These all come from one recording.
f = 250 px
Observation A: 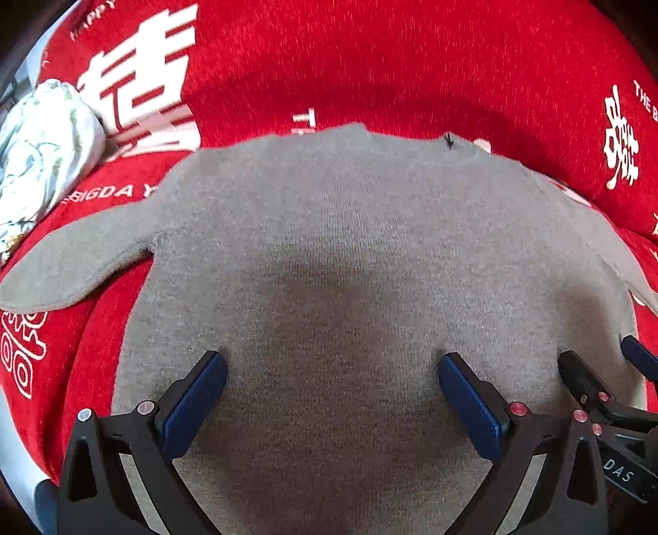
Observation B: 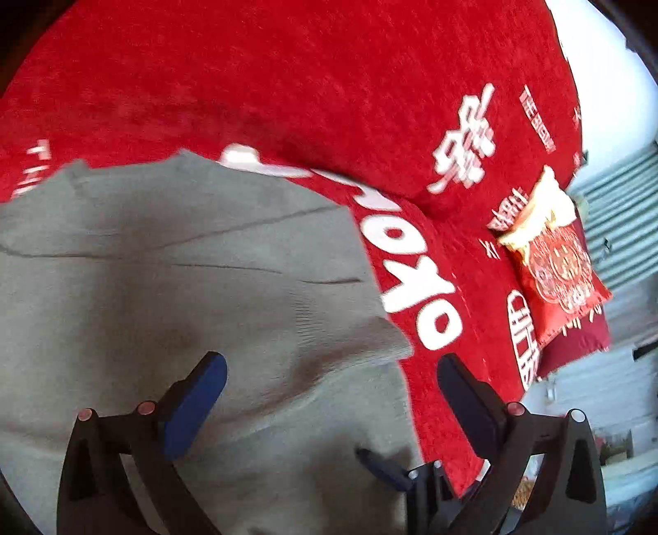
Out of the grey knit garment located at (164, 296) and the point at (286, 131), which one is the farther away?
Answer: point at (286, 131)
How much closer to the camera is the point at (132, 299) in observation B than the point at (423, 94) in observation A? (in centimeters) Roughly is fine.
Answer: 10
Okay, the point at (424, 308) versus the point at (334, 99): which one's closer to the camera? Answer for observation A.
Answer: point at (424, 308)
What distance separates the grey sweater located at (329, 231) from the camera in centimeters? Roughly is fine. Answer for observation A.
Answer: 15
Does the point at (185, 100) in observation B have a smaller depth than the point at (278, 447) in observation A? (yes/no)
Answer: No.
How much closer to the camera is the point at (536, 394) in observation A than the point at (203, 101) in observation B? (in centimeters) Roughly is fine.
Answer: 6
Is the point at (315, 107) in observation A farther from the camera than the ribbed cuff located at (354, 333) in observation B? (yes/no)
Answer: Yes.
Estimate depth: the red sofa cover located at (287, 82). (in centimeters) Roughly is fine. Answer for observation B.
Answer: 16
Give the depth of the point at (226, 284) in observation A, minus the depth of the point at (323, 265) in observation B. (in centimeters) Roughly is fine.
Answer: -9
